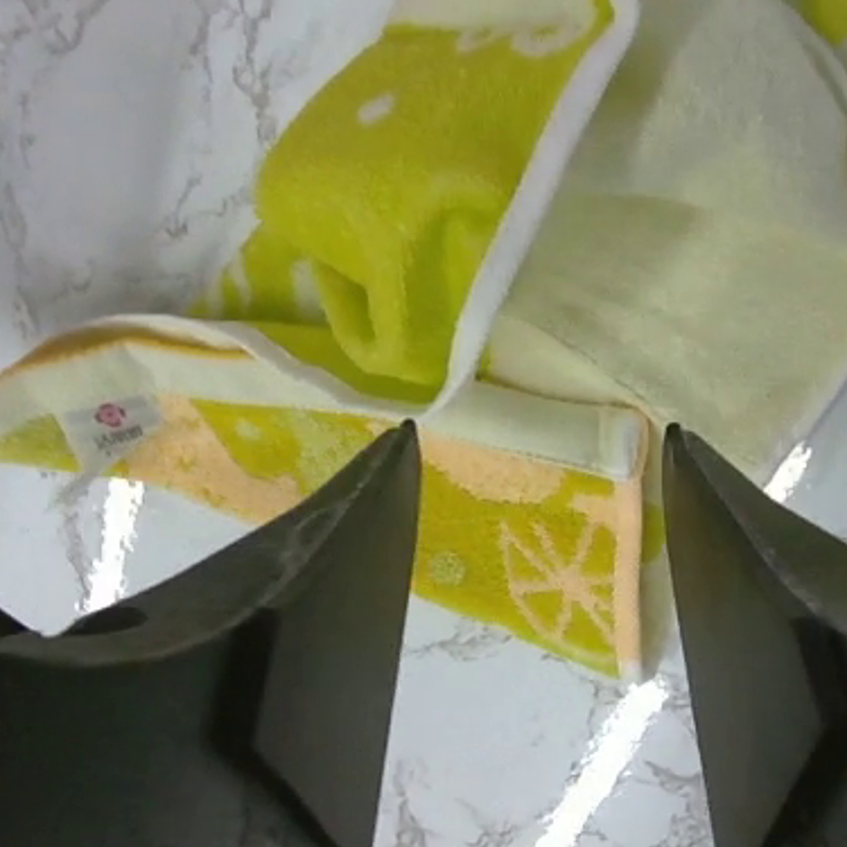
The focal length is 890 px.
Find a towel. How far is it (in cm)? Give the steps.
Pixel: (570, 220)
Edge pixels: (372, 44), (842, 381)
Size in pixels = sqrt((842 - 372)^2 + (381 - 44)^2) = 578 px
Physical size: about 14.4 cm
Depth = focal length * physical size / size in pixels = 890 * 14.4 / 578 = 22.2 cm
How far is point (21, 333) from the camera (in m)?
0.314
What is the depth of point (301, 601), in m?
0.081
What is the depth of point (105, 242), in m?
0.291
